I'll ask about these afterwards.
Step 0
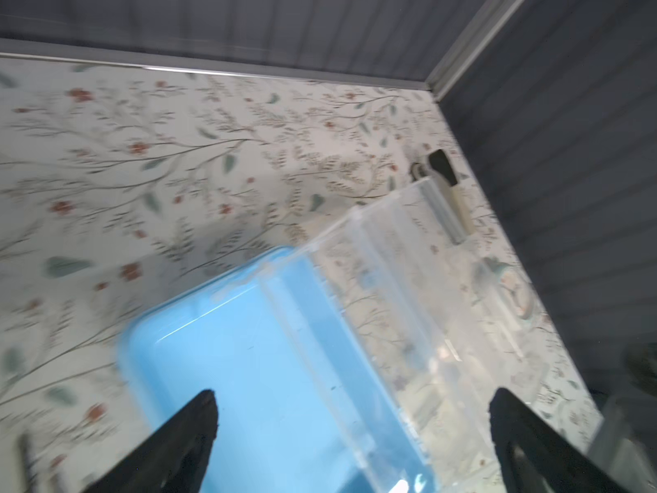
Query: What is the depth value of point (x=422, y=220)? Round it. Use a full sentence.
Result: From where the picture was taken, point (x=422, y=220) is about 46 cm away.
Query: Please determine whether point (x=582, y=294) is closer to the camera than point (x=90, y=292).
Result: Nope
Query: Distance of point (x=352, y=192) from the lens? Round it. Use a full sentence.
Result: Point (x=352, y=192) appears at a camera distance of 42 cm.
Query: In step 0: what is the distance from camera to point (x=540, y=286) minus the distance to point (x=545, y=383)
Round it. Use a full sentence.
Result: The difference in camera distance, point (x=540, y=286) minus point (x=545, y=383), is 13 cm.
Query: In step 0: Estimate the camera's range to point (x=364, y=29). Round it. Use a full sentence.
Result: Looking through the camera, point (x=364, y=29) is about 48 cm away.
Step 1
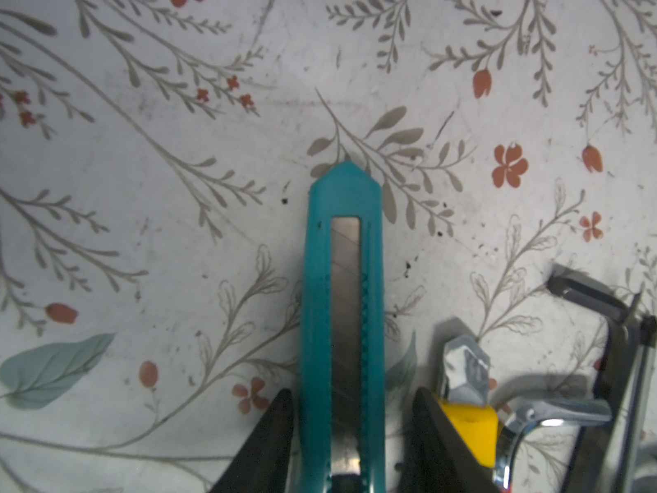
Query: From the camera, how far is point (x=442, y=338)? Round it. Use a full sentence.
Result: In this image, the depth of point (x=442, y=338) is roughly 10 cm.
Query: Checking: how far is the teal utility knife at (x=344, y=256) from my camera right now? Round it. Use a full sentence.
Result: Measured from the camera, the teal utility knife at (x=344, y=256) is 9 cm away.
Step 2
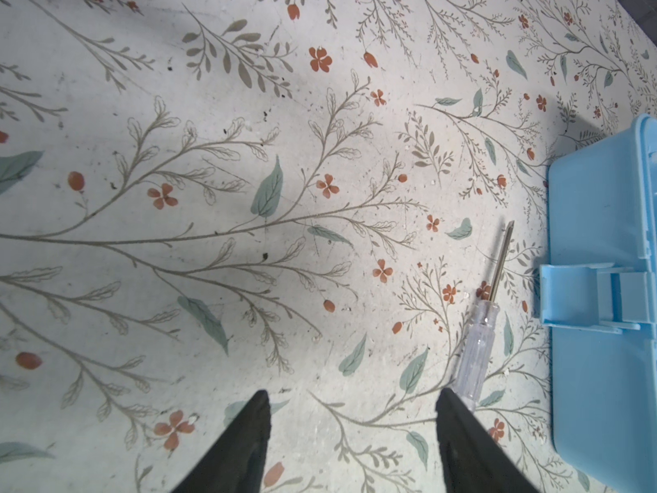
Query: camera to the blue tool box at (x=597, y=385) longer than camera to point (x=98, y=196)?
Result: Yep
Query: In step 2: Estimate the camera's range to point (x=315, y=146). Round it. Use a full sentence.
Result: The distance between the camera and point (x=315, y=146) comes out to 18 cm.
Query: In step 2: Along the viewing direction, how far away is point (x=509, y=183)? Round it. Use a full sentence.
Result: Along the camera's viewing axis, point (x=509, y=183) is 23 cm out.
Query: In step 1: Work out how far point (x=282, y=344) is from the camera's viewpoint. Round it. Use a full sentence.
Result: The camera is separated from point (x=282, y=344) by 10 cm.
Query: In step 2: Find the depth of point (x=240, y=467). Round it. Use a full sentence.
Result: Point (x=240, y=467) lies at roughly 7 cm from the camera.
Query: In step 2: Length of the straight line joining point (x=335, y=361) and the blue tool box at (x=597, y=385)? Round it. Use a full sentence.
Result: The blue tool box at (x=597, y=385) lies at a distance from point (x=335, y=361) of about 20 cm.
